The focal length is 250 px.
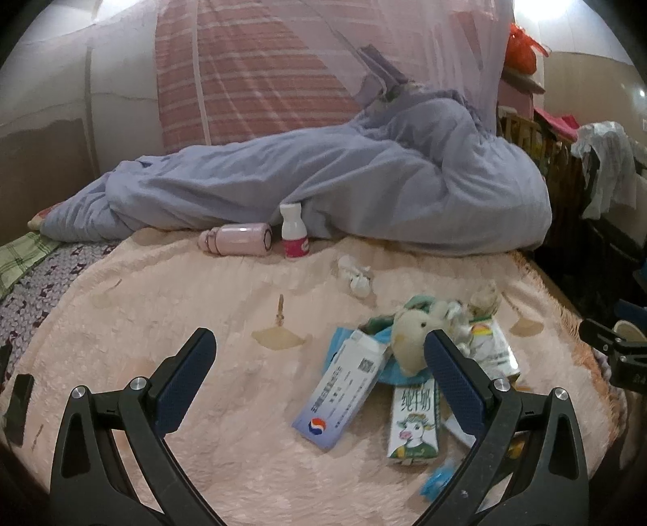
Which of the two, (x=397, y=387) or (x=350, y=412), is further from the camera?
(x=397, y=387)

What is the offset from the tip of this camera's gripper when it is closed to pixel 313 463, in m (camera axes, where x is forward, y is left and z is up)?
(0.054, 0.005, -0.158)

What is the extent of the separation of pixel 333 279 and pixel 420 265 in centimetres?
16.4

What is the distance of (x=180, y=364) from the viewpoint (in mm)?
79

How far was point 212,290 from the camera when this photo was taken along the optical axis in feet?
1.306

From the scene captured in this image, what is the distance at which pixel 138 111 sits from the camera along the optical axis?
1056mm

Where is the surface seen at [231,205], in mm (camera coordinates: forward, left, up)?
(498, 187, 125)

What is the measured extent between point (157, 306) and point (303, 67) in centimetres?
138.5

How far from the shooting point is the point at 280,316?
0.366 meters

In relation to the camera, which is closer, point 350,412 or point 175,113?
point 350,412

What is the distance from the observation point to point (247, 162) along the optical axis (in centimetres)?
48.8

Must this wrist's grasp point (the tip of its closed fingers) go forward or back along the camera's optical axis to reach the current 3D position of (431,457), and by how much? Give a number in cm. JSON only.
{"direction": "forward", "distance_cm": 2.1}

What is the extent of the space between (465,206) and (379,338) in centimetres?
25.5

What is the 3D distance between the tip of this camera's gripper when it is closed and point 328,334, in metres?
0.215

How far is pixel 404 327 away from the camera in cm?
22.1

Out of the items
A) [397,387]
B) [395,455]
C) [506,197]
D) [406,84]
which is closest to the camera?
[395,455]

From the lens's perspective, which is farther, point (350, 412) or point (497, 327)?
point (497, 327)

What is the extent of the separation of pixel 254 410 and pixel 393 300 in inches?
10.14

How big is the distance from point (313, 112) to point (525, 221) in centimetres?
125.9

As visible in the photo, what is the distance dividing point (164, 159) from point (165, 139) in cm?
64.2

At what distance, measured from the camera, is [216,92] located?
1084mm

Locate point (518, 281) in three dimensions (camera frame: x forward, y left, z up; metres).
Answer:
(0.342, -0.355, -0.032)

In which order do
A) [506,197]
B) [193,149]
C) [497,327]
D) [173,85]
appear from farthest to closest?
[173,85] > [193,149] > [506,197] > [497,327]

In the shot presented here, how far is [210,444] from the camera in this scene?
0.192 meters

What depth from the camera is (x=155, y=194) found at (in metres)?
0.505

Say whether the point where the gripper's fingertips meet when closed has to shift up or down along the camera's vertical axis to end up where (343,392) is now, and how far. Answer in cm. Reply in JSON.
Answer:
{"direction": "down", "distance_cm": 8.9}

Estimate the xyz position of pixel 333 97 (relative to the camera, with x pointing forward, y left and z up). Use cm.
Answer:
(118.7, -7.9, 94.6)
